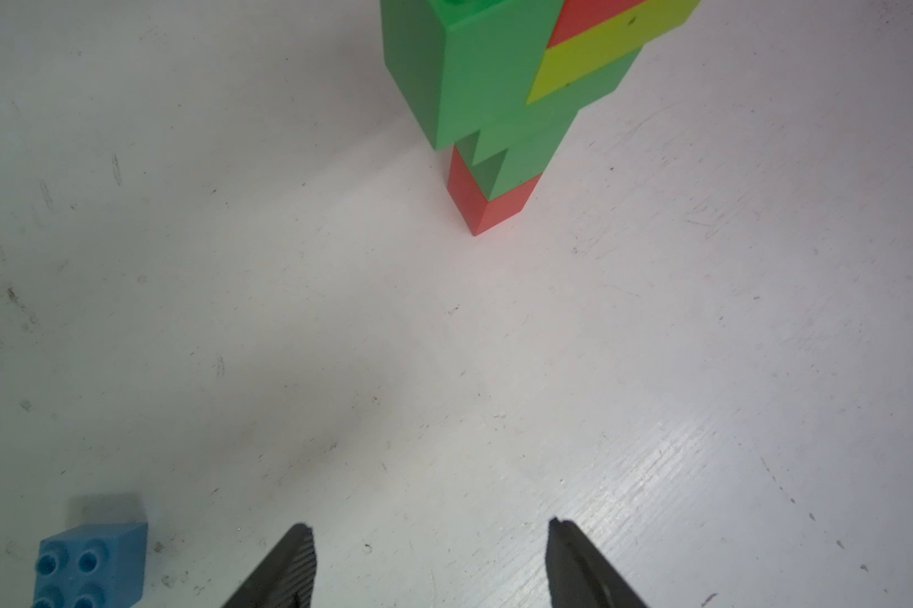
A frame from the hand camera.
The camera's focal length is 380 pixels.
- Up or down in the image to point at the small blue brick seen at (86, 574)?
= down
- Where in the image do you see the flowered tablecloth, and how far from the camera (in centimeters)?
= not visible
